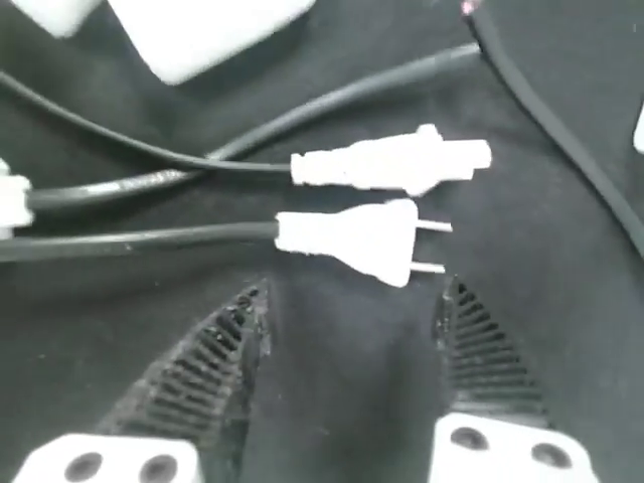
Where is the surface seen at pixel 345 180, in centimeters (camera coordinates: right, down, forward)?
(0.8, -1.5, 12.5)

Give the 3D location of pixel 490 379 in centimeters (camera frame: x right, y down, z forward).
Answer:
(3.4, 2.8, 9.0)

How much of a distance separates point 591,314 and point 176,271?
13.5cm

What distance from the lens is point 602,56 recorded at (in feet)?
0.469

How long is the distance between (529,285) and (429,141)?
0.062 metres

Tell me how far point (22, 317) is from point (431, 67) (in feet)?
0.446

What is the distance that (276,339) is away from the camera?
13.9 cm

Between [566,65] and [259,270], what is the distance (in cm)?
11.3

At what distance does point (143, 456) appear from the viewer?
0.072 meters

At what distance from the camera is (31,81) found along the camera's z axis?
0.120 m

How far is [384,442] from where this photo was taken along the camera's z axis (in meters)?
0.148

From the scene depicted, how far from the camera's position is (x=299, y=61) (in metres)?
0.129

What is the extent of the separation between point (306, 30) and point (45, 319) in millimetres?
109

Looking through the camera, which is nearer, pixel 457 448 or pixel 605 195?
pixel 457 448

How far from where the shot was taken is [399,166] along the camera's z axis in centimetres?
12.3

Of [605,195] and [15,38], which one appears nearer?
[15,38]

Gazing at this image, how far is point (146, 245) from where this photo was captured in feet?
0.355

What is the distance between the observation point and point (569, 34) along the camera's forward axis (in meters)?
0.140

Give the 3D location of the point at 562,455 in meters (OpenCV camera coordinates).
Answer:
(0.039, 0.036, 0.073)

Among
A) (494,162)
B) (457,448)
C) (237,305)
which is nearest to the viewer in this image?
(457,448)

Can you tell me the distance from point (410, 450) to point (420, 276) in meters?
0.058

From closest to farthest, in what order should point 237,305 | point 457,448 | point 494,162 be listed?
point 457,448 → point 237,305 → point 494,162

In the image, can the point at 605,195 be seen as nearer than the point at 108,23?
No
